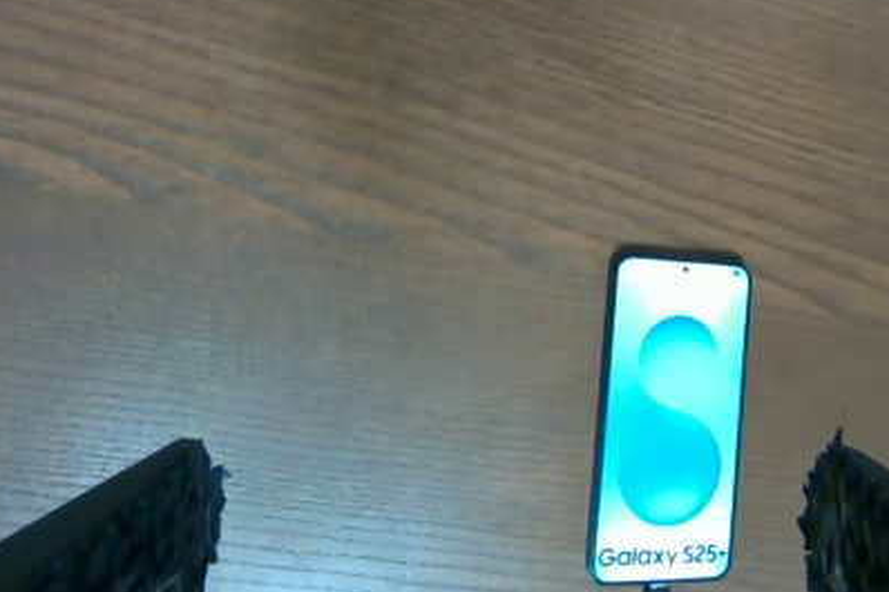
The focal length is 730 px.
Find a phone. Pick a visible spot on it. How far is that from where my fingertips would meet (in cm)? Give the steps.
Where the fingertips would meet: at (512, 483), depth ≈ 9.5 cm
Phone: at (680, 291), depth ≈ 35.5 cm
Ahead = object depth − fingertip depth = 35.5 − 9.5 = 26.0 cm
Right of the fingertips ≈ 7.9 cm
Down from the fingertips ≈ -0.2 cm
Distance = √(ahead² + right² + down²) = √(26.0² + 7.9² + (-0.2)²) = 27.2 cm
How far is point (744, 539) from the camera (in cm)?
37.1
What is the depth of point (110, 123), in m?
0.29
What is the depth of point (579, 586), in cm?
34.4
